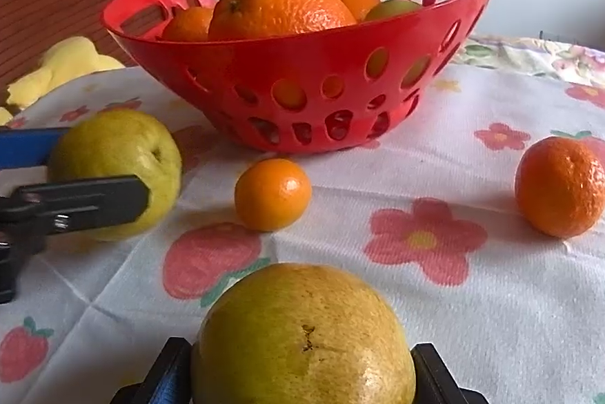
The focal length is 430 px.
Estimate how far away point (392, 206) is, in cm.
20.3
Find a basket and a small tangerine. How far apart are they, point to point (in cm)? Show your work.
Basket: at (174, 53), depth ≈ 16.8 cm
Small tangerine: at (274, 195), depth ≈ 18.5 cm
Difference in the image plane ≈ 7.6 cm
Depth difference = 18.5 − 16.8 = 1.7 cm
Total distance = √(difference in the image plane² + depth difference²) = √(7.6² + 1.7²) = 7.8 cm
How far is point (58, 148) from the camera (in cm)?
16.0
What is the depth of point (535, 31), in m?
1.600
